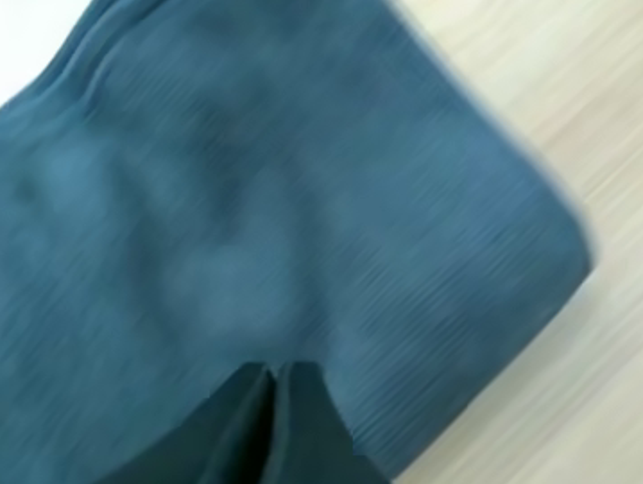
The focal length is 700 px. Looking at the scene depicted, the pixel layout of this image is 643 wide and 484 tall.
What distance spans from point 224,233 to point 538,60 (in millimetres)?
144

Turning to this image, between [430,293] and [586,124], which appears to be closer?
[430,293]

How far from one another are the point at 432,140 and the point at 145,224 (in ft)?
0.338

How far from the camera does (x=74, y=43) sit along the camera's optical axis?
0.245 metres

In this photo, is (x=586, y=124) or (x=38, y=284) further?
(x=586, y=124)

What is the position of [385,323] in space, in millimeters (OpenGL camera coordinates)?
(21, -26, -225)

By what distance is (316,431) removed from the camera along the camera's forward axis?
0.299 ft

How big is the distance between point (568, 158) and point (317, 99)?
0.321ft

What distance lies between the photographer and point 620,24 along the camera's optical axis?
277mm

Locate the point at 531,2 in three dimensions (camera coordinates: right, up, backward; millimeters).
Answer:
(88, 100, -280)

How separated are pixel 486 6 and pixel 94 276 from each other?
18.6cm

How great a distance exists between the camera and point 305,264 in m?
0.231

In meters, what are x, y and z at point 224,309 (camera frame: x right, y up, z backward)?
(-0.031, -0.021, -0.226)

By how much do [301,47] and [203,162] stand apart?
0.055 m

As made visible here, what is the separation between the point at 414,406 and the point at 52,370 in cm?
11.2

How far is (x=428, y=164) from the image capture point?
243mm

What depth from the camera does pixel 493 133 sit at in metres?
0.245

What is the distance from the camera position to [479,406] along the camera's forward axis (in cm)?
22.9

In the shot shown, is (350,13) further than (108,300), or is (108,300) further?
(350,13)

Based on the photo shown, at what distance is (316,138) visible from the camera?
0.243 m

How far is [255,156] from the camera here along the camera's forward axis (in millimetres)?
239
